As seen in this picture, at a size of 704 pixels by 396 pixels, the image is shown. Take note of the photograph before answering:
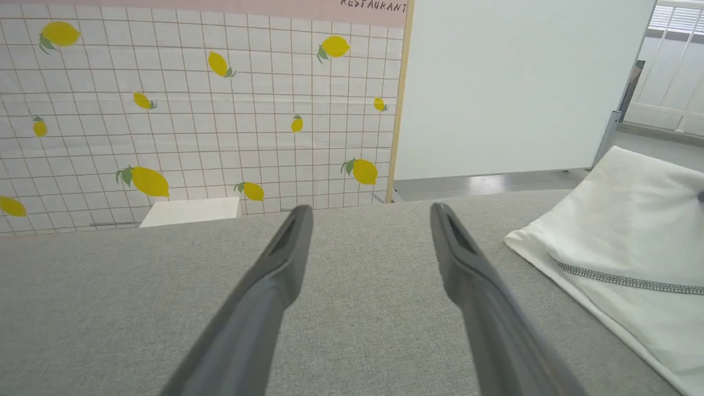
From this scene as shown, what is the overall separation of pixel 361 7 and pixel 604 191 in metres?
0.673

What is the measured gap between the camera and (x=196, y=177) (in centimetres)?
83.3

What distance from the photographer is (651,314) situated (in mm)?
256

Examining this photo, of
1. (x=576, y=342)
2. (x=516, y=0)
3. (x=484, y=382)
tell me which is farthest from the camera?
(x=516, y=0)

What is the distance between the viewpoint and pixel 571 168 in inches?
56.44

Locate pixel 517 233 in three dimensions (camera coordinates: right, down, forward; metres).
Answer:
(0.203, 0.044, 0.363)

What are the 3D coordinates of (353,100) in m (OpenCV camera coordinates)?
(0.003, -0.274, 0.837)

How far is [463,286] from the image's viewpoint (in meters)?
0.085

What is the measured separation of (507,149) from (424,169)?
395 mm

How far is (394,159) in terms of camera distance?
37.86 inches

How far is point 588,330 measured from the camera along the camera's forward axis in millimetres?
247

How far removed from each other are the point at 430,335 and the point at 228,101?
734 millimetres

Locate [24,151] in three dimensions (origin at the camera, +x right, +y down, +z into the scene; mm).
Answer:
(-784, -110, 700)

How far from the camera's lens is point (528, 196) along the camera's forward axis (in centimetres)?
51.6

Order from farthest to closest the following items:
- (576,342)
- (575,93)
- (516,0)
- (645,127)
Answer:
(645,127)
(575,93)
(516,0)
(576,342)

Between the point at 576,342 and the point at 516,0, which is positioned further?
the point at 516,0

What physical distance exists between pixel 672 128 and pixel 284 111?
3.455 m

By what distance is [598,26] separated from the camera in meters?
1.112

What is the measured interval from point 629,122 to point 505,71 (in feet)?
8.527

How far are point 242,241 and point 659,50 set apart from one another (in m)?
3.800

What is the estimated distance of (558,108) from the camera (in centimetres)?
124.6

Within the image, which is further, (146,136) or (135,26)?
(146,136)

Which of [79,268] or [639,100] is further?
[639,100]
